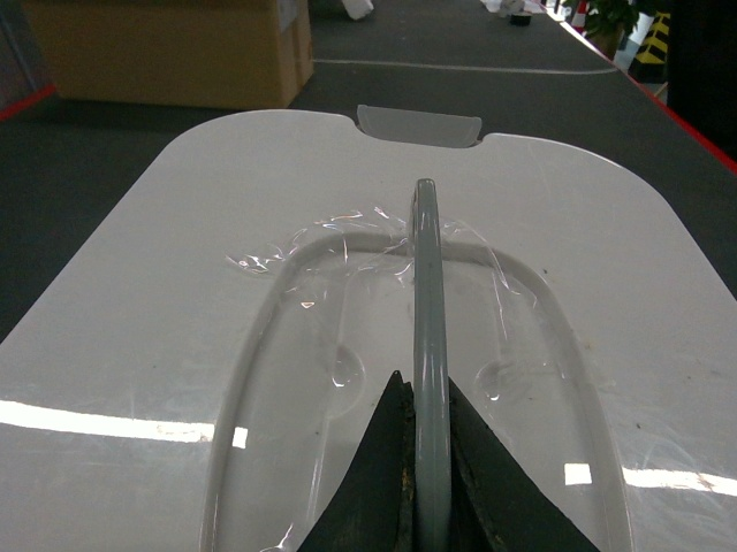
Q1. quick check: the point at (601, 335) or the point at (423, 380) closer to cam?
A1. The point at (423, 380).

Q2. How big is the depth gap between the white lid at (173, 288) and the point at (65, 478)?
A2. Approximately 0.044 m.

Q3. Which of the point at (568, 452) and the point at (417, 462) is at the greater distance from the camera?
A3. The point at (568, 452).

